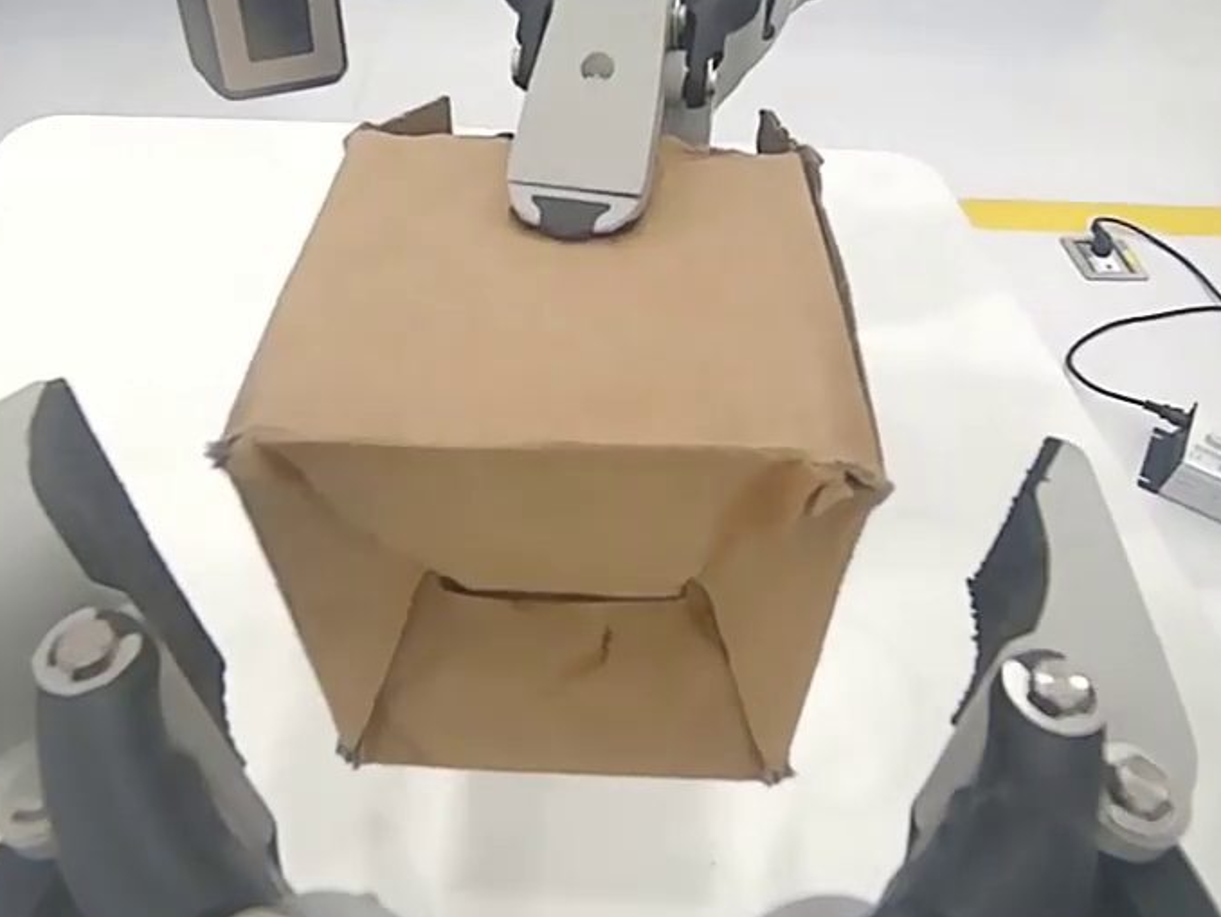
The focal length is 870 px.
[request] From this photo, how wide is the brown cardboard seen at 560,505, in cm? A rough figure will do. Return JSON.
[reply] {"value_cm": 8}
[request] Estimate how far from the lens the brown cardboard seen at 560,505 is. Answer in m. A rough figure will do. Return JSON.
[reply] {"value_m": 0.11}
